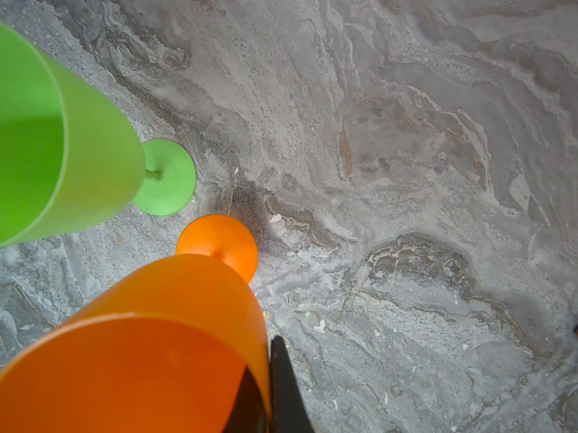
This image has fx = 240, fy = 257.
Prompt: depth of point (492,409)
Response: Estimated at 28.6 cm.

Prompt: Along the viewing direction, how far away is point (59,54)?
Response: Roughly 22.5 cm.

Prompt: Camera distance of point (12,182)?
Response: Looks like 11.9 cm.

Prompt: Out of point (468,157) and point (288,367), which one is the farther away?
Response: point (468,157)

